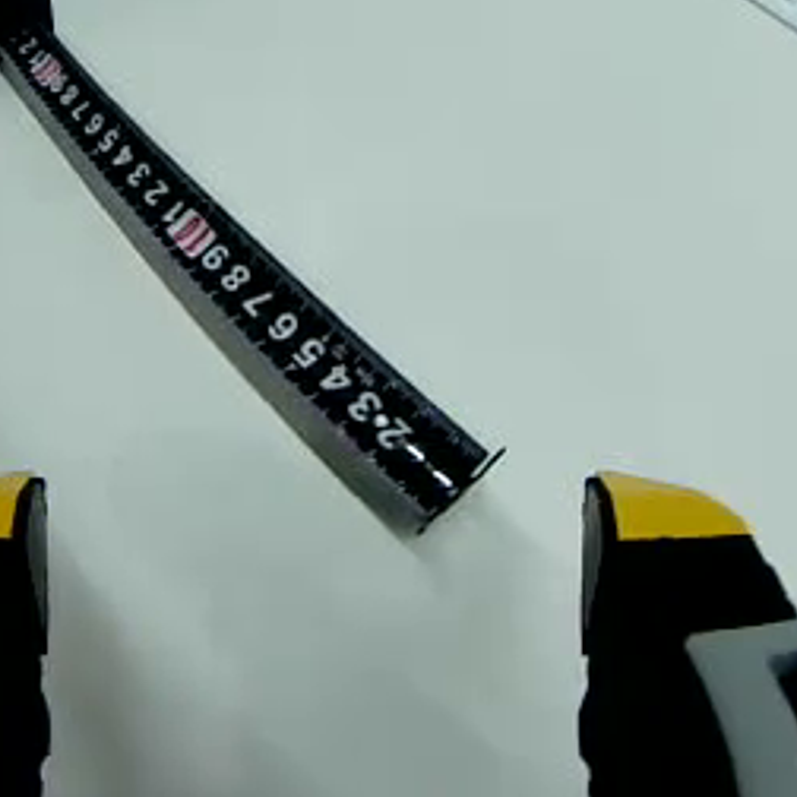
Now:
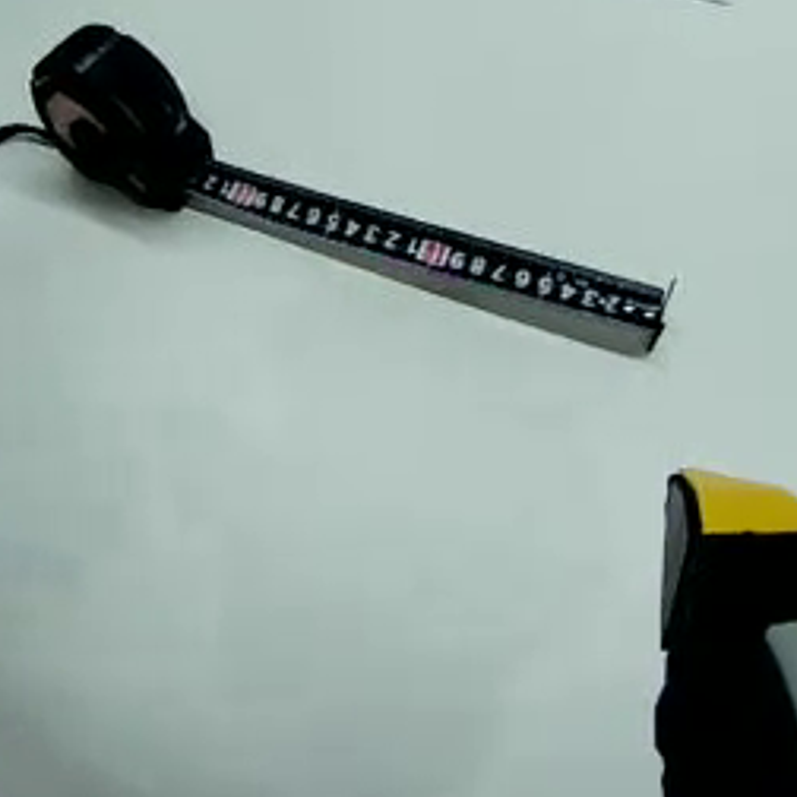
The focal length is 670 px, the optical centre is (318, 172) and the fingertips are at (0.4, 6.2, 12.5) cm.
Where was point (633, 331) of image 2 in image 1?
[402, 492]
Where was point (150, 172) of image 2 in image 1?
out of view
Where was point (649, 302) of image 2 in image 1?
[454, 459]
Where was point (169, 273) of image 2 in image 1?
out of view
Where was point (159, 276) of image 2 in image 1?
out of view
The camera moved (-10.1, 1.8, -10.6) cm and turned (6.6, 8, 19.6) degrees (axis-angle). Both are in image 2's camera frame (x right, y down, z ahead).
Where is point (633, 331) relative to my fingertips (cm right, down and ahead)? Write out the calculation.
In image 1: (402, 492)
Lens distortion: significant, but it mostly cancels in the depth
Corrected for the turn = (402, 492) rotated by (-6.6, -8, -19.6) degrees = (432, 550)
Shift in y = 550 - 331 = 219 px
Pixels from centre = 550 - 172 = 378 px
Depth = (focal length × move down - pixels from centre × move ahead) / shift = (670 × 1.8 - 378 × (-10.6)) / 219 = (1206 - (-4006.8)) / 219 = 5212.8 / 219 = 23.8 cm
Right of the camera ≈ 12.4 cm
Down from the camera ≈ 6.2 cm
Offset = (right, down, depth) - fingertips = (12.4, 6.2, 23.8) - (0.4, 6.2, 12.5) = (12.0, 0.0, 11.3) cm
Is that point where the fingertips would close? no
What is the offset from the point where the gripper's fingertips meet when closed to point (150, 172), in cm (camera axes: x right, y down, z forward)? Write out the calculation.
In image 1: out of view, so can't triangulate
Estimated depth ≈ 32.2 cm
Right of the camera ≈ -8.3 cm
Down from the camera ≈ 0.0 cm
Offset = (right, down, depth) - fingertips = (-8.3, 0.0, 32.2) - (0.4, 6.2, 12.5) = (-8.7, -6.2, 19.7) cm
Is that point where the fingertips would close? no
